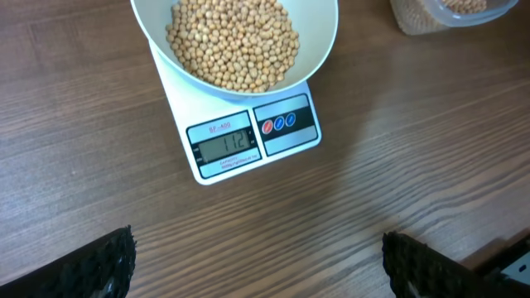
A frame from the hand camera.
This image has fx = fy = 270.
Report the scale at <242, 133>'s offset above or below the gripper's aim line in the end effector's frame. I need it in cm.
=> 3.9 cm down
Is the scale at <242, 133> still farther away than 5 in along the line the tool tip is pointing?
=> yes
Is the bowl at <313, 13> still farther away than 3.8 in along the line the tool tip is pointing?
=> yes
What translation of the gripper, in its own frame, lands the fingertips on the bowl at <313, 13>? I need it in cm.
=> 4.6 cm right, 7.6 cm up, 21.8 cm forward
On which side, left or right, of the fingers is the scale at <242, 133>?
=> left
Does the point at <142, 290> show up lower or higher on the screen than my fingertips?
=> lower
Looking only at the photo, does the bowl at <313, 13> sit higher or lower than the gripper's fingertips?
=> higher
